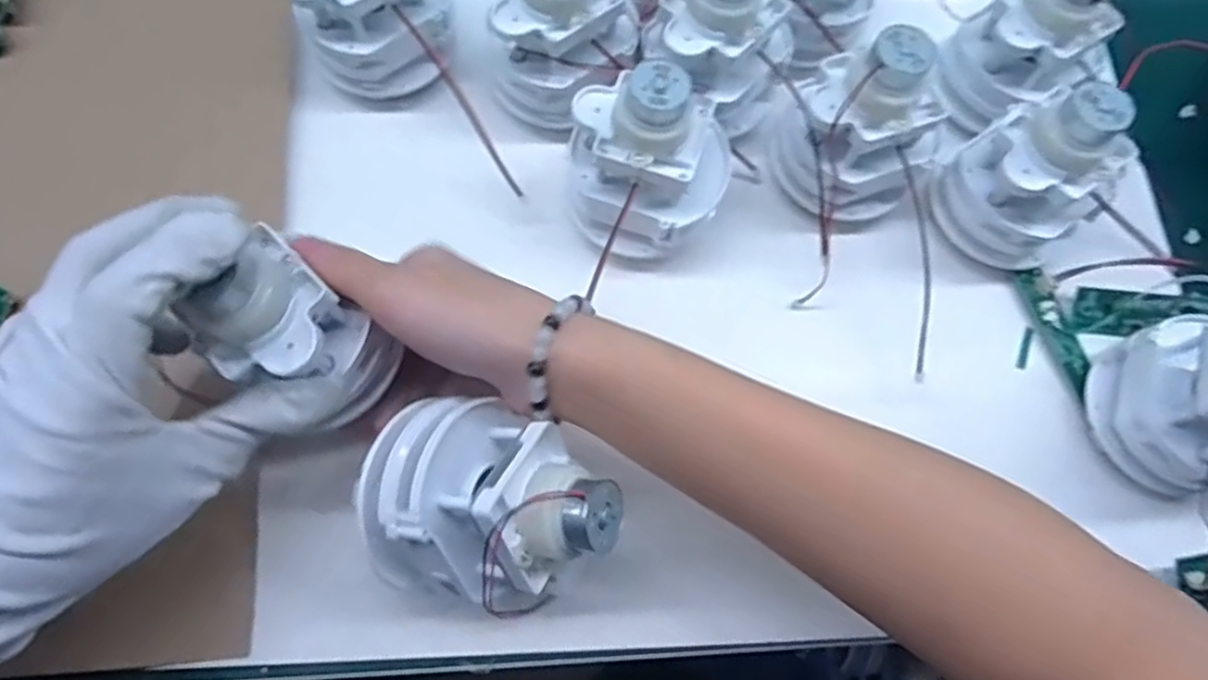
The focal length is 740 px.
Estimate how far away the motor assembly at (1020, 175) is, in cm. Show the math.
Endpoints: (954, 245), (1128, 93)
True size ~ 10.3 cm
Size in the image = sqrt((1128 - 954)**2 + (245 - 93)**2) = 231 px
Distance = focal length * true size / size in the image = 740 * 10.3 / 231 = 33.0 cm
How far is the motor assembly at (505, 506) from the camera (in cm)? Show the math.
Endpoints: (354, 502), (624, 502)
True size ~ 9.8 cm
Size in the image = 624 - 354 = 270 px
Distance = focal length * true size / size in the image = 740 * 9.8 / 270 = 26.9 cm
